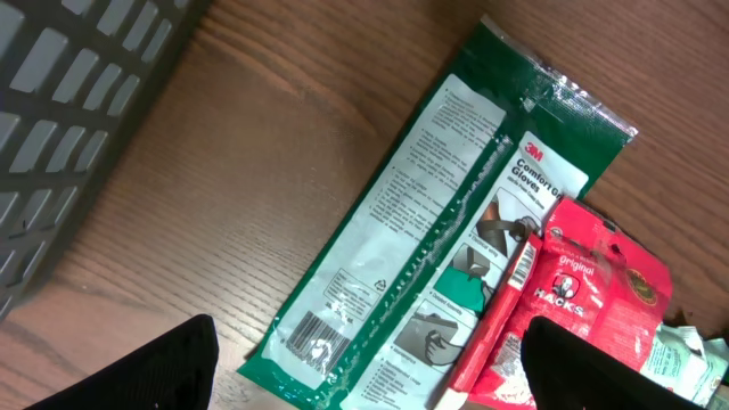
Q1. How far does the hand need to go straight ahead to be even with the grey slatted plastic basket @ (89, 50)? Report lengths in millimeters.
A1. 102 mm

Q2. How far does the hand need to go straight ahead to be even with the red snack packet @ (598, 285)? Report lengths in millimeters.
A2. 128 mm

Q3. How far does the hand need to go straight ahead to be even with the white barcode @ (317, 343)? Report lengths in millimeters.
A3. 119 mm

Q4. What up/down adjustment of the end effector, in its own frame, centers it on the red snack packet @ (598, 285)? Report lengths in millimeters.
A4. down: 85 mm

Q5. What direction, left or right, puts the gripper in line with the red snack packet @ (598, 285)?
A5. right

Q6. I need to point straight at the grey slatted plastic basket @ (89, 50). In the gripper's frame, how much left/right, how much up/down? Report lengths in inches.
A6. left: 4.7 in / up: 2.5 in

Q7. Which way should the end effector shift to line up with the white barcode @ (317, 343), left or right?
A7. left

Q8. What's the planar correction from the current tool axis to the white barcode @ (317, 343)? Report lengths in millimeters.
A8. left: 34 mm / down: 128 mm

